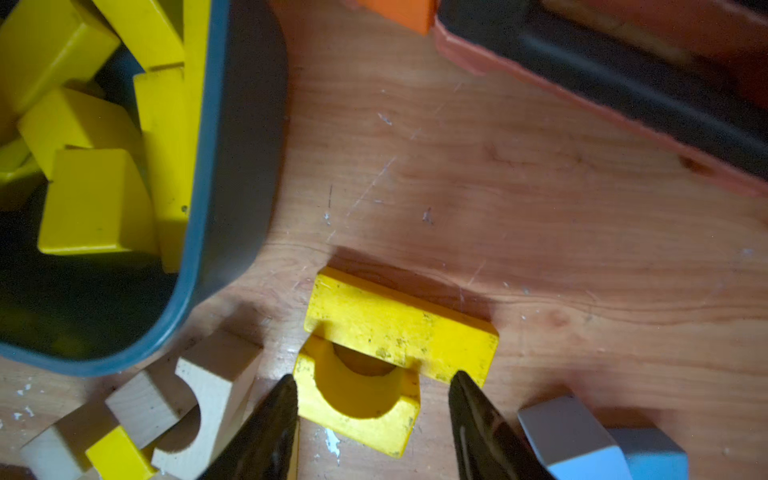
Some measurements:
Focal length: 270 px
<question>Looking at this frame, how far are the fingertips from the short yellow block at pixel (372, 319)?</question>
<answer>~1.4 inches</answer>
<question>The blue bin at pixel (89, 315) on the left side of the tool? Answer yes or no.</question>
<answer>yes</answer>
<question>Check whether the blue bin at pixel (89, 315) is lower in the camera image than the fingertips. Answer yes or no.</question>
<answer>no</answer>
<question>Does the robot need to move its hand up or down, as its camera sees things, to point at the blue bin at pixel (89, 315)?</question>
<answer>up</answer>
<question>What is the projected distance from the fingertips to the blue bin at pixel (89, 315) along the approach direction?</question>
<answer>~0.8 inches</answer>
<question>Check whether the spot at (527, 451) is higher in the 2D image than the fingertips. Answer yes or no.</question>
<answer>no</answer>
